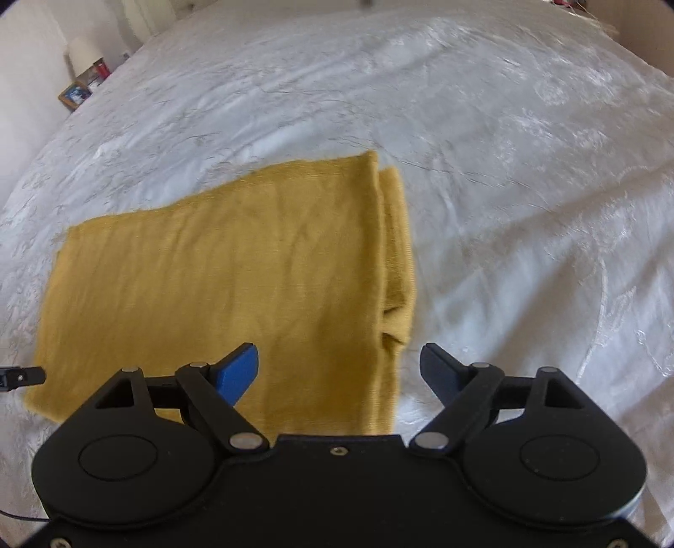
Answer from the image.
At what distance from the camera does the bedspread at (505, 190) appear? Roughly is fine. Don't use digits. eight inches
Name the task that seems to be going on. Folding a yellow cloth item
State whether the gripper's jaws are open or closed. Open
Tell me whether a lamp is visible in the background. Yes, at the upper left.
